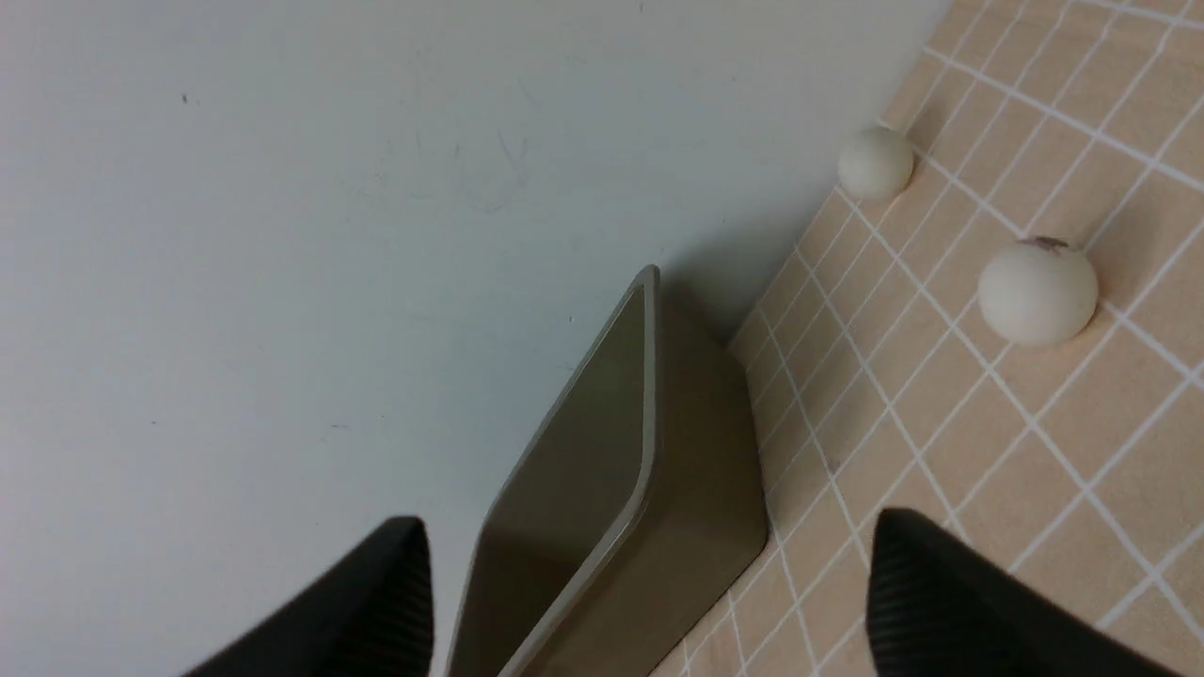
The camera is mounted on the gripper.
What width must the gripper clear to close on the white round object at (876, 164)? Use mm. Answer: Best guess: 38 millimetres.
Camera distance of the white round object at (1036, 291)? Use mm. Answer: 299 millimetres or so.
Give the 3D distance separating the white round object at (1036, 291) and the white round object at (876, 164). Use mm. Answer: It comes to 182 millimetres.
